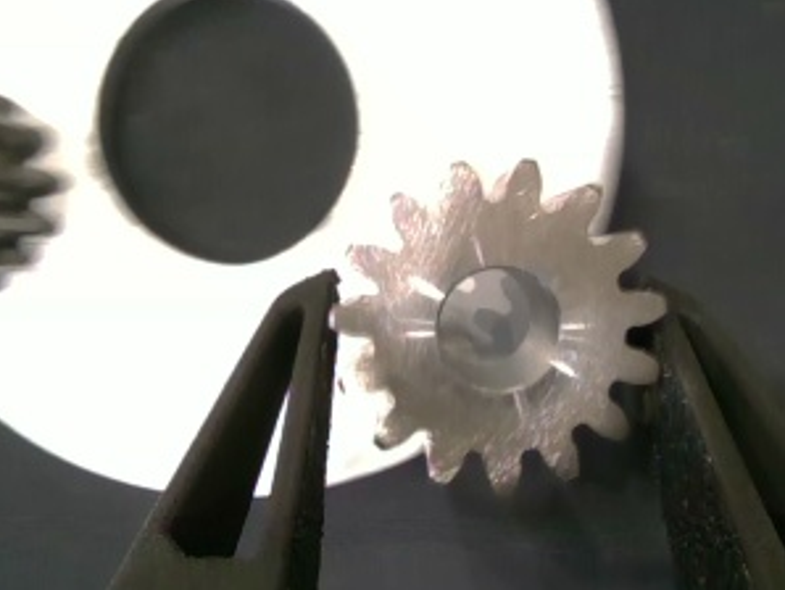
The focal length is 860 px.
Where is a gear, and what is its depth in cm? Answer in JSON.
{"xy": [496, 320], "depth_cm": 10.8}
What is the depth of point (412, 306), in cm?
11.0
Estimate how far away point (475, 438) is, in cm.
10.9
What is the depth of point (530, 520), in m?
0.170
